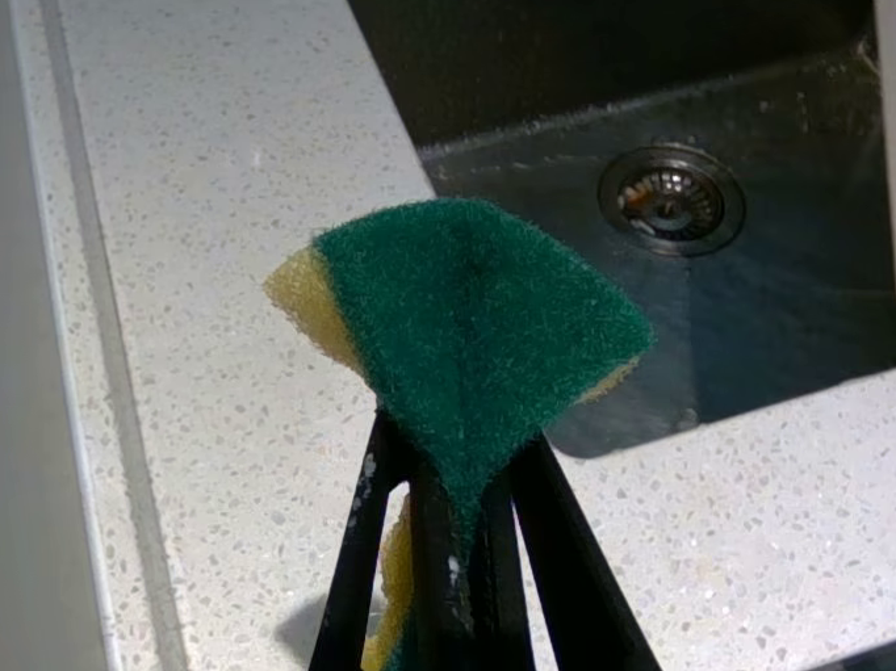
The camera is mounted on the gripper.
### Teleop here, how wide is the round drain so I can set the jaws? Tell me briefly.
The true width of the round drain is 0.118 metres.

